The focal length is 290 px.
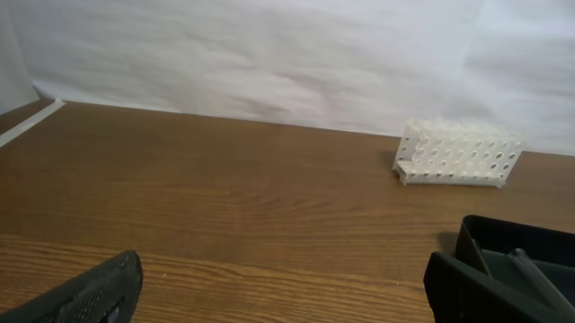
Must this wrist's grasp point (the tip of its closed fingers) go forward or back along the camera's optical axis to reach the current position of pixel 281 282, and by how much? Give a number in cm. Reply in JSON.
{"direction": "forward", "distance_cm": 19.4}

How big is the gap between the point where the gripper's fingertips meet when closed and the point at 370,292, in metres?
0.231

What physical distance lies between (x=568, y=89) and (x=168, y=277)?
0.760 m

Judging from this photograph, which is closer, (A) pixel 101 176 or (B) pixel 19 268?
(B) pixel 19 268

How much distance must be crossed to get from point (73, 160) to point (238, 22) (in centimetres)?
36.2

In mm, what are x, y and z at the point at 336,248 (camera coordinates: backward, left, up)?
(-337, -63, -100)

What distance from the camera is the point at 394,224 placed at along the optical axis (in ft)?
1.250

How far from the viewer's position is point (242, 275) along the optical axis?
293 mm

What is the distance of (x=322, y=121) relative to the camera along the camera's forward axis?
0.624 meters

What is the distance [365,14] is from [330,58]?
0.312 feet

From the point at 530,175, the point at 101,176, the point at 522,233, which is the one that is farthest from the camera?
the point at 530,175

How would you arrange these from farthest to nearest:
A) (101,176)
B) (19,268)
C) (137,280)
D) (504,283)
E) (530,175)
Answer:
(530,175)
(101,176)
(504,283)
(19,268)
(137,280)

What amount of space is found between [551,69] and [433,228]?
1.423ft

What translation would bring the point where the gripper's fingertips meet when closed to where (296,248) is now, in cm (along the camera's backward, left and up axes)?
(-23.4, -1.7, -6.3)

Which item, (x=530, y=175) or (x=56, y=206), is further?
(x=530, y=175)

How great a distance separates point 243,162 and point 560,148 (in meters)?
0.671

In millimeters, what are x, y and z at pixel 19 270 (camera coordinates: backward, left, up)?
(-276, 252, -104)

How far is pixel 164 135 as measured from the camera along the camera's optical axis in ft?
1.774

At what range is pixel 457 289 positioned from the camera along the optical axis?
0.078m

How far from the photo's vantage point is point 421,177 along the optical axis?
0.466m

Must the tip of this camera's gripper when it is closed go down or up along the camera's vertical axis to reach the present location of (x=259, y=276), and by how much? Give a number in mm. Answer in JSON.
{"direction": "down", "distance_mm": 80}

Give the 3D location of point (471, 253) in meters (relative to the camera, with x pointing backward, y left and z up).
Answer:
(-0.299, -0.196, -0.095)

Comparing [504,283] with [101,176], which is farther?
[101,176]

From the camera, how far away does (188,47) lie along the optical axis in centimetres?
56.2

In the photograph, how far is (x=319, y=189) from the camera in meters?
0.435

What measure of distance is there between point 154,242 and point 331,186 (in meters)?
0.255

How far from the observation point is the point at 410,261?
32.9cm
